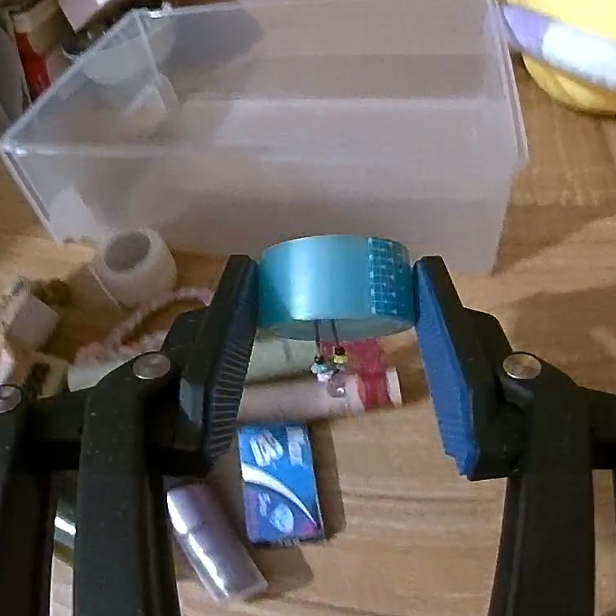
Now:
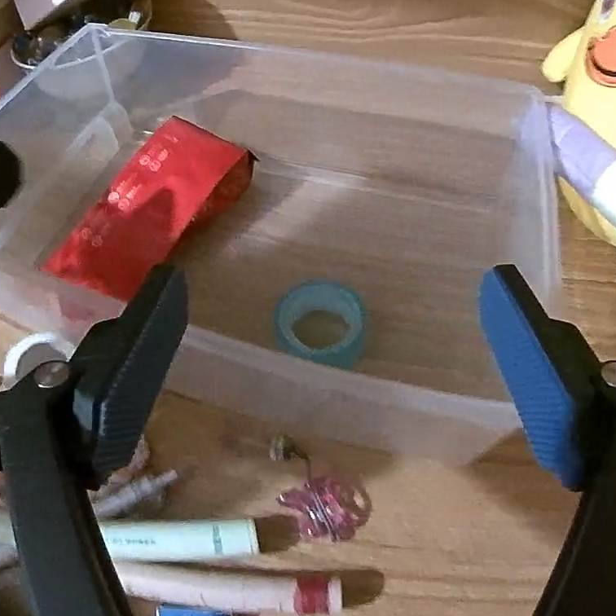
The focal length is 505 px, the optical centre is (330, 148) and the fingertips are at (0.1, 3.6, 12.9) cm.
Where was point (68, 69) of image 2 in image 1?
[114, 53]
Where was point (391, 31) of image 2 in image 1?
out of view
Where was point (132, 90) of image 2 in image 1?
[170, 67]
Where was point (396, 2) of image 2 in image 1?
out of view
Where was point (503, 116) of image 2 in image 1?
[466, 24]
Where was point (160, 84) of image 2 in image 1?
[195, 55]
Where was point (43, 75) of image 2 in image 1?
[88, 63]
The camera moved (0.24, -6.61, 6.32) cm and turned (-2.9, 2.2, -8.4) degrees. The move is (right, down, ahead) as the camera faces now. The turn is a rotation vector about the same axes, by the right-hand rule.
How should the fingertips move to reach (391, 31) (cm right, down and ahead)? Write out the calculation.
In image 1: out of view, so can't triangulate
Depth ≈ 34.3 cm
Right of the camera ≈ 4.3 cm
Down from the camera ≈ -8.1 cm
From the fingertips = (right, down, depth) − fingertips = (4.3, -8.1, 34.3) − (0.1, 3.6, 12.9) = (4.2, -11.7, 21.4) cm
Is that point where the fingertips would close? no
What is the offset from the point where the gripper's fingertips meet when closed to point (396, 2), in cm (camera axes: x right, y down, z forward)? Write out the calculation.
In image 1: out of view, so can't triangulate
Depth ≈ 32.9 cm
Right of the camera ≈ 4.5 cm
Down from the camera ≈ -9.8 cm
From the fingertips = (right, down, depth) − fingertips = (4.5, -9.8, 32.9) − (0.1, 3.6, 12.9) = (4.4, -13.4, 20.0) cm
Is that point where the fingertips would close? no
